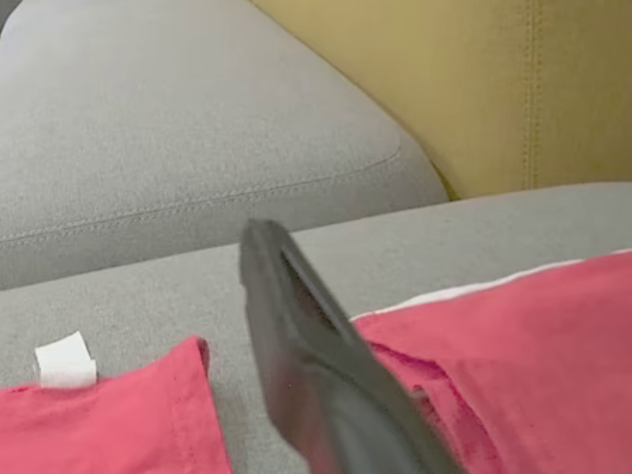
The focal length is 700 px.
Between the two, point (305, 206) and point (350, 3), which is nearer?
point (305, 206)

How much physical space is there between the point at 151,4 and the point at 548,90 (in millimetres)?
914

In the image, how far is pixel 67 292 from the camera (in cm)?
41.1

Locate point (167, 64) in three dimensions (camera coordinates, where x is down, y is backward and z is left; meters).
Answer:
(-0.224, -0.882, 0.185)

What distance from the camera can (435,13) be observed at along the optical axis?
654mm

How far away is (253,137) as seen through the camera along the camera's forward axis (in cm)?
64.9

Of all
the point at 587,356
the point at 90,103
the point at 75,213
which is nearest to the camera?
the point at 587,356

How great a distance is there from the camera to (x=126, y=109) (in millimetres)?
733

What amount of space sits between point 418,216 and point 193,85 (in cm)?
39.9

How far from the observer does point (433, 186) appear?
664 mm

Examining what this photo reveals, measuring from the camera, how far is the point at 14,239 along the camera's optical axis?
0.56m

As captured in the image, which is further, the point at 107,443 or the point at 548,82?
the point at 548,82

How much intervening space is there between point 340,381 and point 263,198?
523 millimetres

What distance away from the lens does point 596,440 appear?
234 mm

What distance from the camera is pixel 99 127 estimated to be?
0.68 metres

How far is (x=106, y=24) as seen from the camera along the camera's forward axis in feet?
3.86

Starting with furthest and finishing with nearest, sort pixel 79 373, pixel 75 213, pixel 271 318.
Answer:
1. pixel 75 213
2. pixel 79 373
3. pixel 271 318

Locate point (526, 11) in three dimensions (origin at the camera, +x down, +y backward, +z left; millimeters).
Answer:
(-165, -565, -148)

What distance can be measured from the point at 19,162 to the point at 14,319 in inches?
12.37

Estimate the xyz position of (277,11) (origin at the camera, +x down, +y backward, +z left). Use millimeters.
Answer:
(-409, -1283, 66)

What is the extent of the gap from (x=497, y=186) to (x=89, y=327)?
0.40 meters

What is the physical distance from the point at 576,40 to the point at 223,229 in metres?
0.29

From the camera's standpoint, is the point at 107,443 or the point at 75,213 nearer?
the point at 107,443
